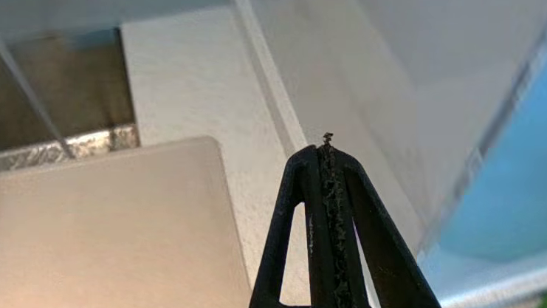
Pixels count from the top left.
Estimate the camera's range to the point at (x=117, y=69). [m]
around 0.733 m
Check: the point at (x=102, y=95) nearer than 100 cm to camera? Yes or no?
yes
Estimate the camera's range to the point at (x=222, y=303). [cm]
around 42.3 cm
